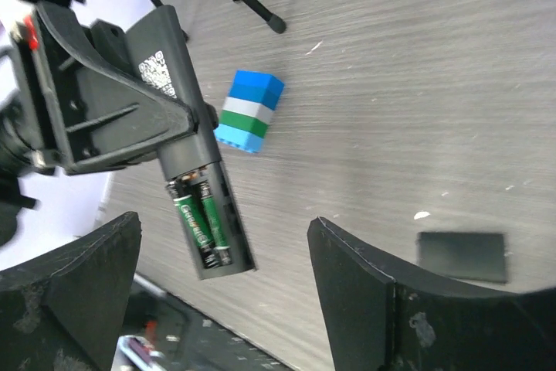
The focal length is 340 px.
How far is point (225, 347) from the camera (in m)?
0.423
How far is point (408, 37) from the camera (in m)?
0.345
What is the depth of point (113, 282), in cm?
11.7
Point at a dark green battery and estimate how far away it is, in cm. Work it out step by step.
Pixel: (184, 201)
Edge pixels: (175, 181), (216, 267)
Apparent span = √((216 - 175)² + (267 - 181)²) = 95 px
True span ≈ 5.2 cm
Distance = focal length · true span / apparent span = 340 · 5.2 / 95 = 18.6 cm
